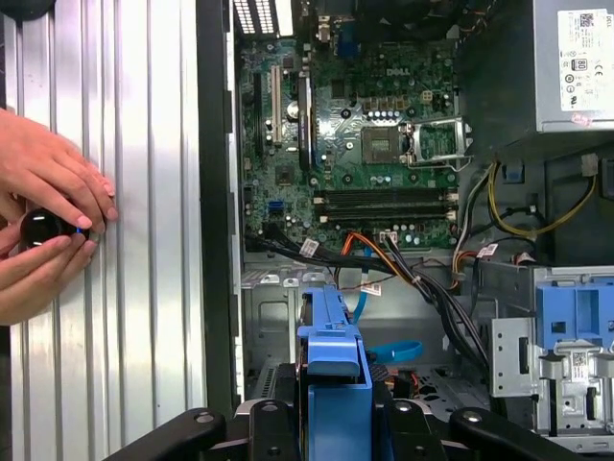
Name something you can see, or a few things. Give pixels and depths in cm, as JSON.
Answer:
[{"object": "small black knob", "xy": [39, 228], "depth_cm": 40.5}]

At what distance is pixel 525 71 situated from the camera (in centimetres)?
30.5

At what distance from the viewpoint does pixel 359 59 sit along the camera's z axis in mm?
433

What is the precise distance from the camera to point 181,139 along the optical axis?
1.494 feet

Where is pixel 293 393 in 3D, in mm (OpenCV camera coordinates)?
(-4, 52, 125)

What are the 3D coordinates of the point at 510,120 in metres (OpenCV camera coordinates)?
(0.179, -0.099, 0.328)

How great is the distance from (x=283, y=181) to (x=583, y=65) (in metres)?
0.29

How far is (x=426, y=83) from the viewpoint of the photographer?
1.417ft

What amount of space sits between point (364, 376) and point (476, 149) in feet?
1.11

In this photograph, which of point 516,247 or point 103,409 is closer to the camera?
point 516,247

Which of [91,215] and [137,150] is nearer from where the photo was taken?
[91,215]

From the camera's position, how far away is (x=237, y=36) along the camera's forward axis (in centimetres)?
41.4

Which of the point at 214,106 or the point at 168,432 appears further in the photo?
the point at 214,106

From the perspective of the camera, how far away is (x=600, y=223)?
0.35 metres

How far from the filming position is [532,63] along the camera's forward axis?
0.29m

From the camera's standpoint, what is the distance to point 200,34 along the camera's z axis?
27.8cm

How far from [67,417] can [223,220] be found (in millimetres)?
370

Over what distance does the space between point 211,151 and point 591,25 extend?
1.006ft
